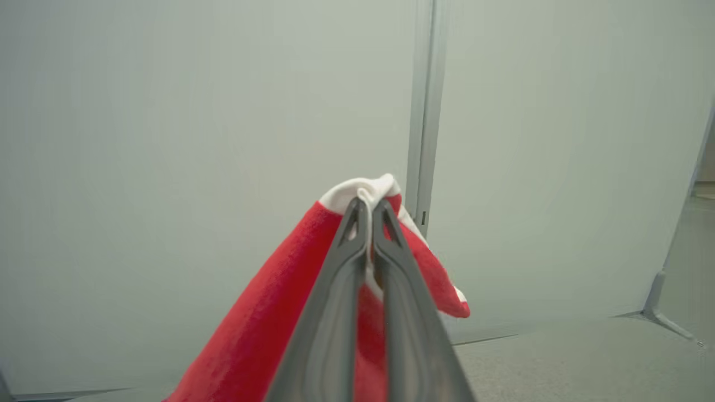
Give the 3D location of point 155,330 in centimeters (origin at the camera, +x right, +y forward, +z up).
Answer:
(-43.3, 56.6, -29.4)

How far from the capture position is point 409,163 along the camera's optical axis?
23.93 inches

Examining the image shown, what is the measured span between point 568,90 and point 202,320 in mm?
1020

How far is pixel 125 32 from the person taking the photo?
431 millimetres

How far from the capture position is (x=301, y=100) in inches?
20.51

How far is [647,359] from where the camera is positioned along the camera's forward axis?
0.38m

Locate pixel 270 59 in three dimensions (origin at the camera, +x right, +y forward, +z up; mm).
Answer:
(-159, 491, 245)

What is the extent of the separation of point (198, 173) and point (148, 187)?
94mm

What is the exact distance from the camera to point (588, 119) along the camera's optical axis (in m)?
0.69

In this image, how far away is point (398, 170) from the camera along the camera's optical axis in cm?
59.8

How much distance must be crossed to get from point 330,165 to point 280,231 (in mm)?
176

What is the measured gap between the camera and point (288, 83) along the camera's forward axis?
508 mm

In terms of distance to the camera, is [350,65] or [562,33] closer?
[350,65]

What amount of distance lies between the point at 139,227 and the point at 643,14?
128.4cm

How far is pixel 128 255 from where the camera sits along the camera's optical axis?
52.0 centimetres

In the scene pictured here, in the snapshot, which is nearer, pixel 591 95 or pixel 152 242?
pixel 152 242

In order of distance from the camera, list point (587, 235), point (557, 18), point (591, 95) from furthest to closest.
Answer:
point (587, 235), point (591, 95), point (557, 18)

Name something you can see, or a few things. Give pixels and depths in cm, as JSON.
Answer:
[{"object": "plain pale matte wall", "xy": [168, 139], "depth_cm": 48.6}]
